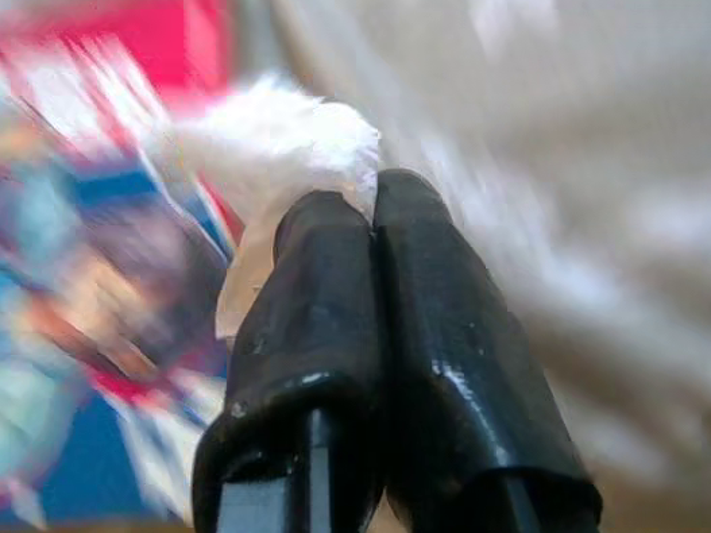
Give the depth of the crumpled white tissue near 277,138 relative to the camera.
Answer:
That's 11.4 cm.
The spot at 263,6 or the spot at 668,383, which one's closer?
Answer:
The spot at 668,383 is closest.
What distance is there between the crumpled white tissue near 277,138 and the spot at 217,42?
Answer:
Roughly 4.5 cm in a straight line.
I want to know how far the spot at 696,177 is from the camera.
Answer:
Its depth is about 12.0 cm.
